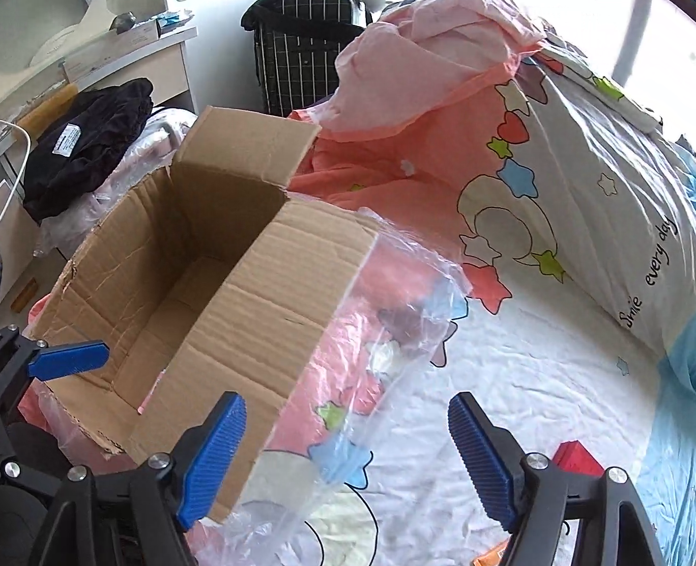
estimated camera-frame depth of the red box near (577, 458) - 23.9 centimetres
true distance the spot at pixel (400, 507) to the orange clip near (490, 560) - 12.6 centimetres
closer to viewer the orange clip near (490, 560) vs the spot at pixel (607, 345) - the orange clip near (490, 560)
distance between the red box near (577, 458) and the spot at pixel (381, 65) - 57.0 centimetres
